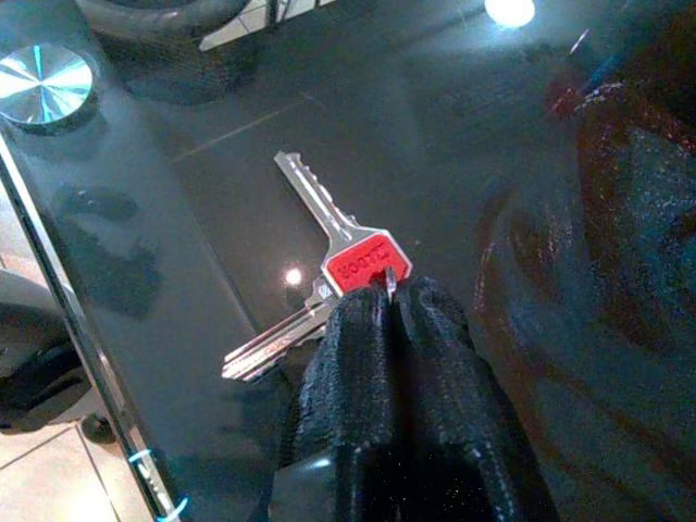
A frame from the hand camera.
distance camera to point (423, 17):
21.3 cm
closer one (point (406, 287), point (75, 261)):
point (406, 287)
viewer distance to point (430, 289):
9.3 cm
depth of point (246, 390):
11.8 cm
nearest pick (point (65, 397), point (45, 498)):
point (65, 397)
